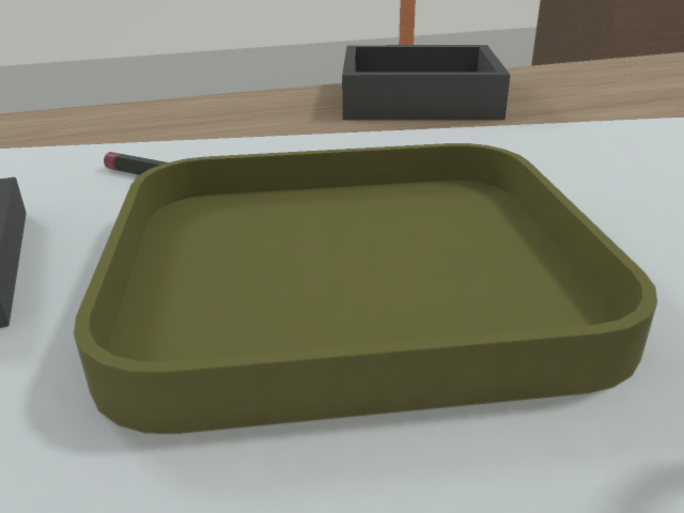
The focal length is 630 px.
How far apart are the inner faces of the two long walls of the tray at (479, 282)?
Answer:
17 cm
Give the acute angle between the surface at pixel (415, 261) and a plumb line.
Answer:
90°
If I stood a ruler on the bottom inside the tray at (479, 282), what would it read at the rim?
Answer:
2 cm
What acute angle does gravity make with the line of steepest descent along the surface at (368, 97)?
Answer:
0°
